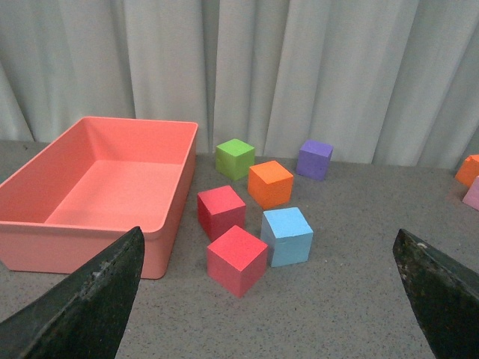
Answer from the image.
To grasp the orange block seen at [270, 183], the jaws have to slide right.
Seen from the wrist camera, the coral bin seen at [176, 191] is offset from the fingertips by ten centimetres to the left.
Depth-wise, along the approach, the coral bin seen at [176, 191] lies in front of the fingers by twenty-nine centimetres.
